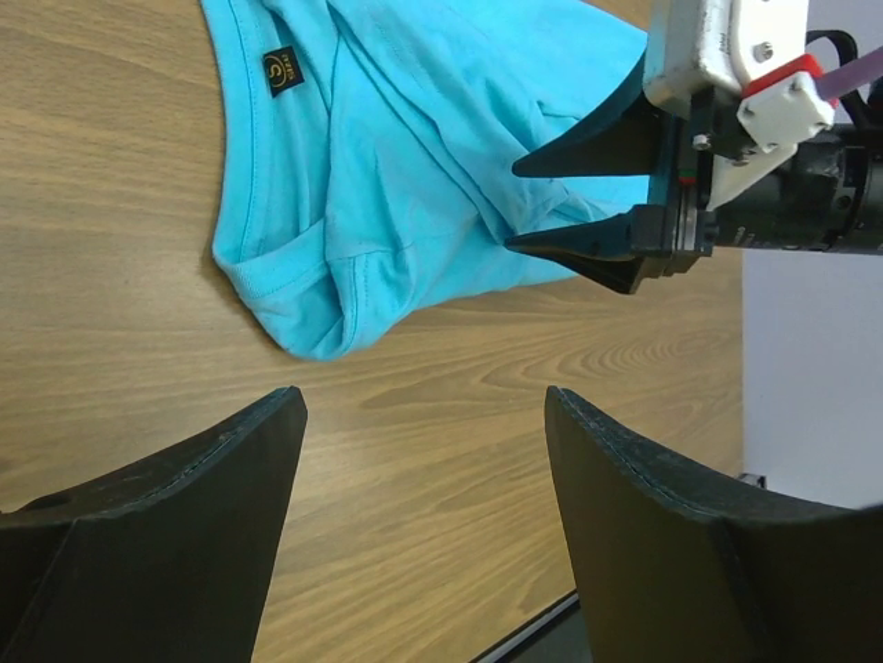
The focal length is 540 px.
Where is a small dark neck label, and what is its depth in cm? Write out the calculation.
Location: (283, 72)
Endpoints: (267, 76), (298, 65)
Size in pixels = sqrt((298 - 267)^2 + (76 - 65)^2) = 33 px
Real size: about 1.5 cm
Depth = focal length * real size / size in pixels = 540 * 1.5 / 33 = 24.5 cm
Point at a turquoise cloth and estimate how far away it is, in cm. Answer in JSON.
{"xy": [373, 203], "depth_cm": 26.7}
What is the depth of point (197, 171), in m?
0.225
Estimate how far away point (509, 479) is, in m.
0.380
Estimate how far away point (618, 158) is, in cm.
28.5
